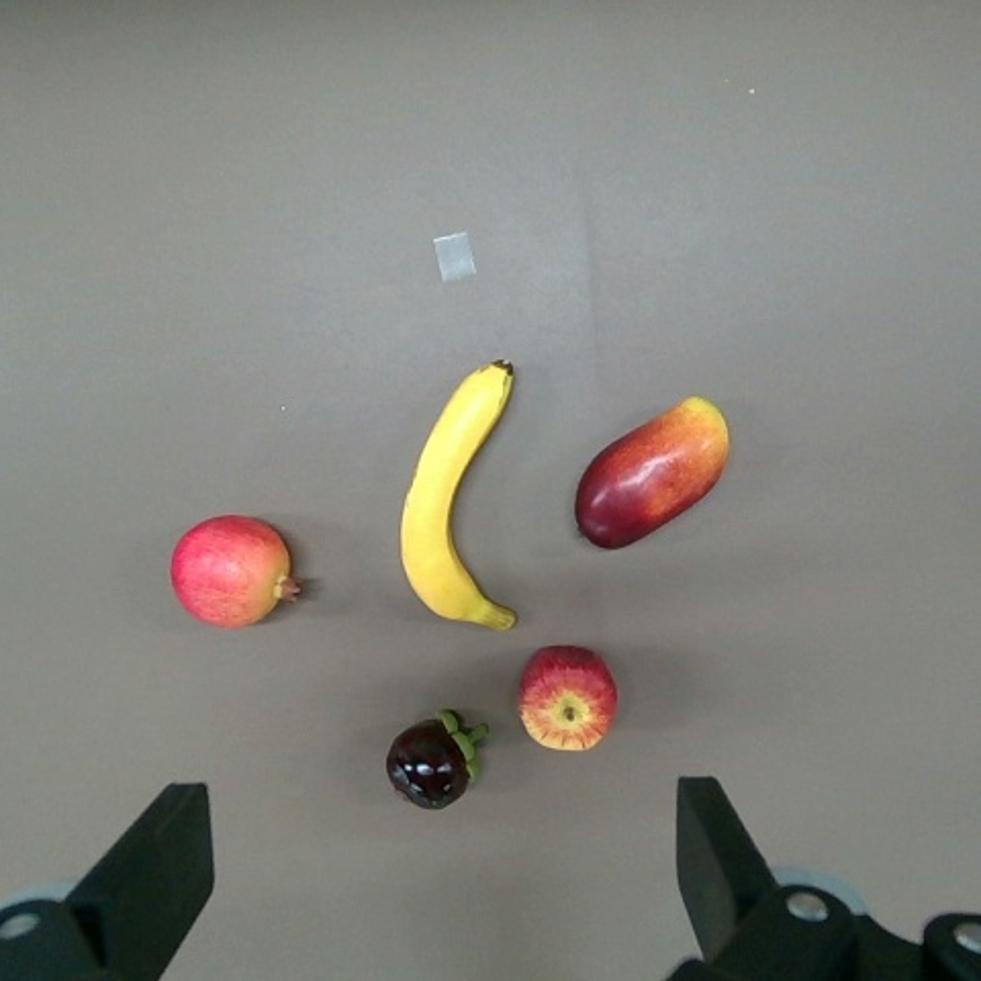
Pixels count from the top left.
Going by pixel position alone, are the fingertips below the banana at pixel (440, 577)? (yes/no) Yes.
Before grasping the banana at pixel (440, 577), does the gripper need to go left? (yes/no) yes
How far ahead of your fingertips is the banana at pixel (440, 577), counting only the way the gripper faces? 387 millimetres.
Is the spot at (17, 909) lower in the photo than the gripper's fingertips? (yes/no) Yes.
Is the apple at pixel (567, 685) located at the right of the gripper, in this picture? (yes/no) yes
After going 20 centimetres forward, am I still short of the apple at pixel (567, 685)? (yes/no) yes
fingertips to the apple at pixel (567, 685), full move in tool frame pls 56 millimetres right, 96 millimetres down, 365 millimetres forward.
